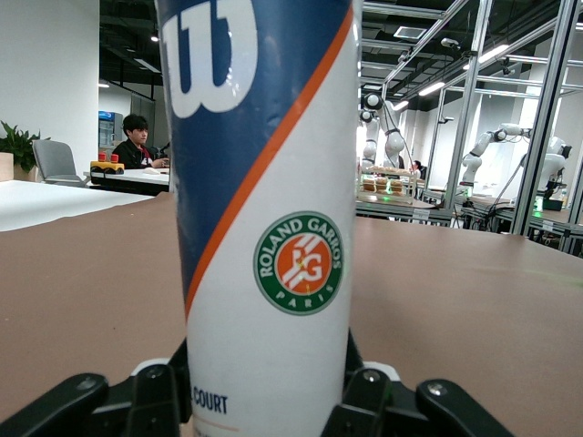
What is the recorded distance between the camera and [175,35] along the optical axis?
99 mm

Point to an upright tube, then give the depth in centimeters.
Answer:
[264,209], 10.2 centimeters

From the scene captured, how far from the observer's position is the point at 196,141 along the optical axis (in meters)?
0.10

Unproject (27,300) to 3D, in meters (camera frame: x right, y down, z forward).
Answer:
(-0.263, 0.077, 0.345)

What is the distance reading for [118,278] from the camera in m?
0.43

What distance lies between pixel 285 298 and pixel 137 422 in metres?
0.05

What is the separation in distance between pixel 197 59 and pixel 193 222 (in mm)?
47

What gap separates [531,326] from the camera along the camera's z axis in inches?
16.57

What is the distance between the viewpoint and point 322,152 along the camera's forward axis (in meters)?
0.10

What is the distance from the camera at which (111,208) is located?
0.87 m

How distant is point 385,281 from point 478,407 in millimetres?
445

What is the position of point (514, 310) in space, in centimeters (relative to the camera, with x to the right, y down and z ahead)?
(29.4, 11.8, 46.8)

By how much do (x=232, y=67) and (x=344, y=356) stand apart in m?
0.10

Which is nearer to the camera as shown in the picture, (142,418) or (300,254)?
(142,418)

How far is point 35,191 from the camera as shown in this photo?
3.410 ft

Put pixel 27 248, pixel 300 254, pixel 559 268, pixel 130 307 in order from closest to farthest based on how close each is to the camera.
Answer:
pixel 300 254
pixel 130 307
pixel 27 248
pixel 559 268

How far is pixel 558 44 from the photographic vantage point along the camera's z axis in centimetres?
106.9

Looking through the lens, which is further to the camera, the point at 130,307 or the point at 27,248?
the point at 27,248
